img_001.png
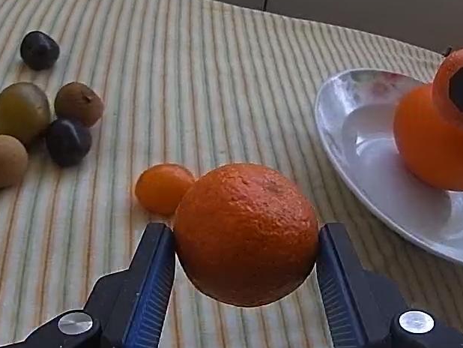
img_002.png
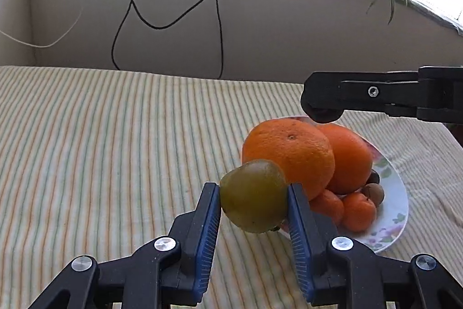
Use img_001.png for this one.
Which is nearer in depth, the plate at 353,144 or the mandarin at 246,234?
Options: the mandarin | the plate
the mandarin
